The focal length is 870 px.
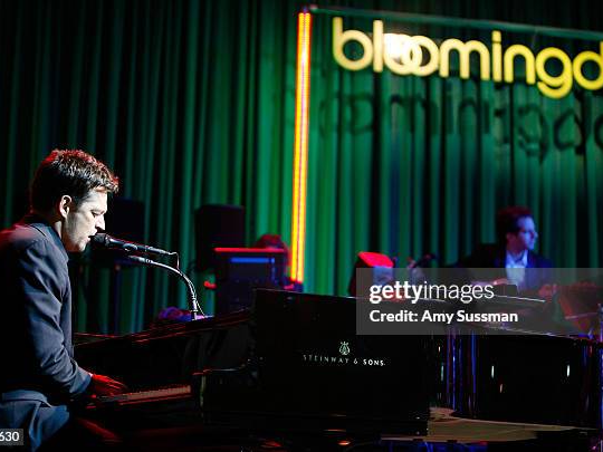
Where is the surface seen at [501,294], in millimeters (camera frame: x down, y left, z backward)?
(302, -888, -3859)

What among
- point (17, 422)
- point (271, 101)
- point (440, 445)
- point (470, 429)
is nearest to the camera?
point (17, 422)

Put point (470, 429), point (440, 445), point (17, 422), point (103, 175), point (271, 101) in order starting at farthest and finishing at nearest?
point (271, 101) > point (440, 445) > point (470, 429) > point (103, 175) > point (17, 422)

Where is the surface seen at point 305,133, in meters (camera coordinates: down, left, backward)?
(-0.79, -0.03, -7.45)

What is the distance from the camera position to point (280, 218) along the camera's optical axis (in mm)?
7647

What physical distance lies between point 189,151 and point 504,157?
2953 mm

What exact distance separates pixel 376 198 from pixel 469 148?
1.00 meters

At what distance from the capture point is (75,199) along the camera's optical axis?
9.61 feet

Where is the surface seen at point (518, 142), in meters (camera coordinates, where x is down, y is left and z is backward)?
(-0.78, -2.02, -8.13)

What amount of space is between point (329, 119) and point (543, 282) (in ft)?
8.25

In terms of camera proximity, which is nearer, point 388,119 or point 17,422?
point 17,422

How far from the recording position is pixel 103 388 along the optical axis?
113 inches

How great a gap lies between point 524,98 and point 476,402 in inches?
216

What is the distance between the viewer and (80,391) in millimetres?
2766

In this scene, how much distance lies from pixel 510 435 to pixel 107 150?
4448 millimetres

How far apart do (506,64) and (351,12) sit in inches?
62.1

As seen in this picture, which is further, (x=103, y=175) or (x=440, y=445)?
(x=440, y=445)

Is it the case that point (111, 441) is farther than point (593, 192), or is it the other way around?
point (593, 192)

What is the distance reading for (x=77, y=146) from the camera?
7255 millimetres

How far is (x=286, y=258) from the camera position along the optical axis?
579cm

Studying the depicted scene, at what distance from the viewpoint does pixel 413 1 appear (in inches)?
318

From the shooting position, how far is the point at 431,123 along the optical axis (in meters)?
7.96

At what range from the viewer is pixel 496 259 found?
619cm
